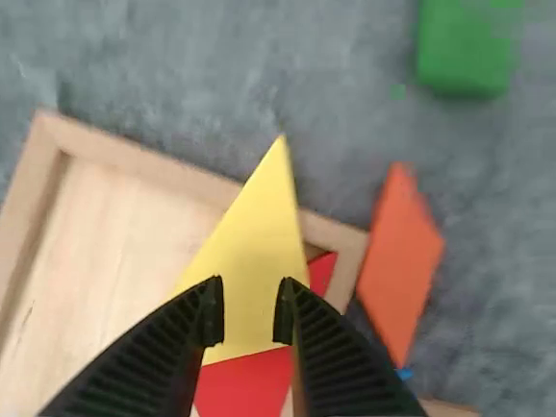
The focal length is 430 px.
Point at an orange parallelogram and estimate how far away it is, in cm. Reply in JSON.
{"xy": [400, 261], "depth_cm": 16.2}
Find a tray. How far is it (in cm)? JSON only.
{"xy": [28, 193], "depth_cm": 14.2}
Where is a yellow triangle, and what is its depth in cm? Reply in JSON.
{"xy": [252, 233], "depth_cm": 15.3}
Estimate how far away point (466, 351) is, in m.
0.174
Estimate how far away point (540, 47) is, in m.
0.171
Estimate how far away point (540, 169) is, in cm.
17.3
